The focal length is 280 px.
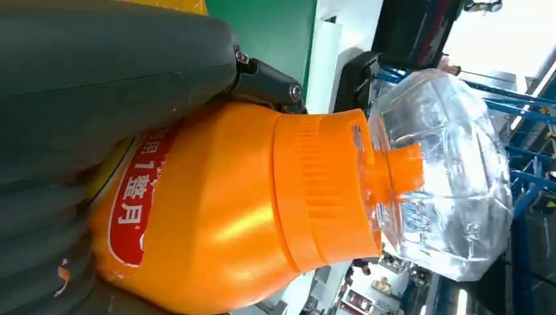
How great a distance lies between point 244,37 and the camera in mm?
435

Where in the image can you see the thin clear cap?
(440, 170)

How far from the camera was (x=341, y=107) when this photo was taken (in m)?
0.901

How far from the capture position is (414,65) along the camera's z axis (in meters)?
1.705
